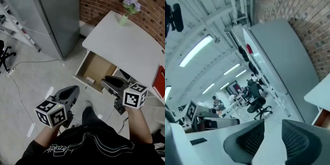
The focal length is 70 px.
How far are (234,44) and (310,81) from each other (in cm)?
297.9

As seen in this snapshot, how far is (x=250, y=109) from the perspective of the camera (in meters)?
1.782

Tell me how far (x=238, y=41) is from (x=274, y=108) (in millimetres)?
2881

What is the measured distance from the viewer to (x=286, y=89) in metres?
0.662

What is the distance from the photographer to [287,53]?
653 mm

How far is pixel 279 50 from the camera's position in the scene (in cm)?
66.4

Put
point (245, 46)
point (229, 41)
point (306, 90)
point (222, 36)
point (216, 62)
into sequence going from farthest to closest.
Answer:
point (216, 62), point (229, 41), point (222, 36), point (245, 46), point (306, 90)

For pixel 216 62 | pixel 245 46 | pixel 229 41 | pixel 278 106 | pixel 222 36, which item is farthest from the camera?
pixel 216 62

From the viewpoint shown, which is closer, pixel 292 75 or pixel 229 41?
pixel 292 75

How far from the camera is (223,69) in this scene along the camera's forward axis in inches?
187.21

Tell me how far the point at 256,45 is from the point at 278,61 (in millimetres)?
300

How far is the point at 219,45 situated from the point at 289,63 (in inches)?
117.34

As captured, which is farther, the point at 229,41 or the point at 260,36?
the point at 229,41

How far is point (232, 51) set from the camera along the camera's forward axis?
129.89 inches

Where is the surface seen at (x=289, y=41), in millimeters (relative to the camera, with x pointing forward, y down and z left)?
(645, -517, -470)

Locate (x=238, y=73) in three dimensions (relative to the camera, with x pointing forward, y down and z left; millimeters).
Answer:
(4784, -623, 634)

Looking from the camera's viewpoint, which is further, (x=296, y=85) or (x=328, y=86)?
(x=296, y=85)

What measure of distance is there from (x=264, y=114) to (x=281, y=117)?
0.698m

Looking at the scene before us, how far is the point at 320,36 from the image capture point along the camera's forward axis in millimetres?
366

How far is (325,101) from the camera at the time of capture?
0.536 ft

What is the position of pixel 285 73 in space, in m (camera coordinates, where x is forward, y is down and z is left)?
(0.663, -0.104, -0.413)

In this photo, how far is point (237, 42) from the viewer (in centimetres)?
266.0

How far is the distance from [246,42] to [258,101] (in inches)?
55.37
